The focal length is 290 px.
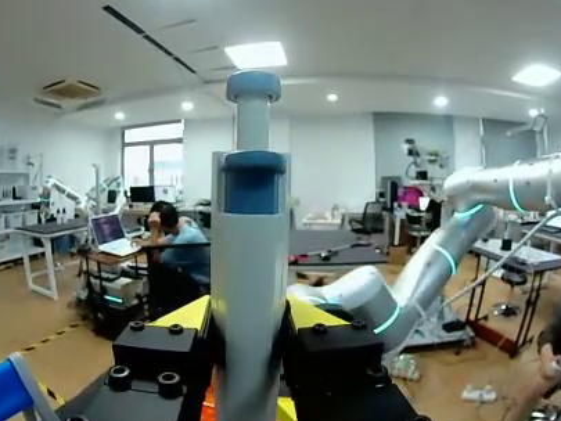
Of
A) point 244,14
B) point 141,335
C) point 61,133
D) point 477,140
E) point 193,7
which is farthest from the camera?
point 477,140

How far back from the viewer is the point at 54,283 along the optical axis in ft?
7.65

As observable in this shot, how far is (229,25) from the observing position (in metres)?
2.22

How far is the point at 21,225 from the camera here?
3192mm

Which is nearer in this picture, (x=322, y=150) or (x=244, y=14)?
(x=244, y=14)

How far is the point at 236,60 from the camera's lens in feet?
9.57

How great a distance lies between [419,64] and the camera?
117.99 inches

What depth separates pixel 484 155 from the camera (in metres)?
4.84

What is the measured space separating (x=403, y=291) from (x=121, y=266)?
307.6cm

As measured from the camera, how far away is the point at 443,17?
1.85 meters

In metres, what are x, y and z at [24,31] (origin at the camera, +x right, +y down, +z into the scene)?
(-2.177, -1.535, 1.434)

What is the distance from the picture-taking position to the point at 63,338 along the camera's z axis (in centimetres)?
171.9

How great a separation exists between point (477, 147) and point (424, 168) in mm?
4110

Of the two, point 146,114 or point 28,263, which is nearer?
point 28,263

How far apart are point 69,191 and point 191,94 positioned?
2.42 m

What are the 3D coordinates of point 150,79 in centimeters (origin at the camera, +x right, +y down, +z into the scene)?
(-169.5, -172.7, 333.5)

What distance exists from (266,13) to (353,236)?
2.08 meters

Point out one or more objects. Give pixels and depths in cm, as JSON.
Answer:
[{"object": "pipette", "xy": [250, 258], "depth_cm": 7.9}]
